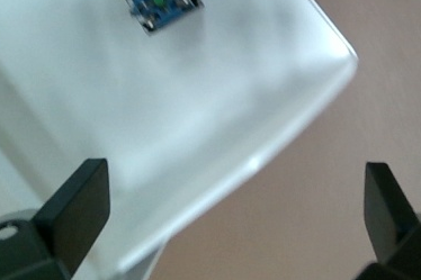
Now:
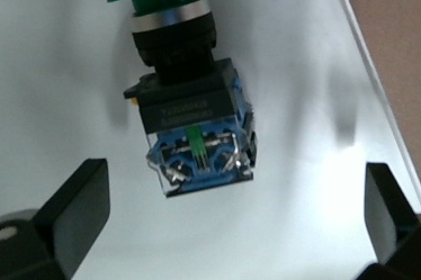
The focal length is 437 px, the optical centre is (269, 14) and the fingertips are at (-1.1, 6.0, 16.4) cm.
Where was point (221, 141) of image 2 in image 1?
out of view
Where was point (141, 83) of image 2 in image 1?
out of view
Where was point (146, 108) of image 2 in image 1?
out of view
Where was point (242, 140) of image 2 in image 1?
out of view
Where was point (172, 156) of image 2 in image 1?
[145, 10]
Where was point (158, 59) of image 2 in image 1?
out of view
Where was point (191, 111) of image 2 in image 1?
out of view
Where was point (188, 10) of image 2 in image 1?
out of view
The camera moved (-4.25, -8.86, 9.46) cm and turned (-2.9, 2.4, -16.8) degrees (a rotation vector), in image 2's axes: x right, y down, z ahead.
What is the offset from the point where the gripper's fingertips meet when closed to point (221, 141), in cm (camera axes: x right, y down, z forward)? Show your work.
Match in image 1: out of view, so can't triangulate
Depth by eye ≈ 15.3 cm
Right of the camera = (x - centre x) × depth / focal length = (221 - 269) × 15.3 / 437 = -1.7 cm
Down from the camera = (y - centre y) × depth / focal length = (141 - 14) × 15.3 / 437 = 4.4 cm
From the fingertips = (right, down, depth) - fingertips = (-1.7, 4.4, 15.3) - (-1.1, 6.0, 16.4) = (-0.6, -1.6, -1.1) cm
Between the fingers? maybe
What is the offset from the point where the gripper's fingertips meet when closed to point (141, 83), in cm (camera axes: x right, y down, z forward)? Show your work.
Match in image 1: out of view, so can't triangulate
Depth by eye ≈ 16.3 cm
Right of the camera = (x - centre x) × depth / focal length = (141 - 269) × 16.3 / 437 = -4.8 cm
Down from the camera = (y - centre y) × depth / focal length = (83 - 14) × 16.3 / 437 = 2.6 cm
From the fingertips = (right, down, depth) - fingertips = (-4.8, 2.6, 16.3) - (-1.1, 6.0, 16.4) = (-3.7, -3.4, -0.1) cm
Between the fingers? no
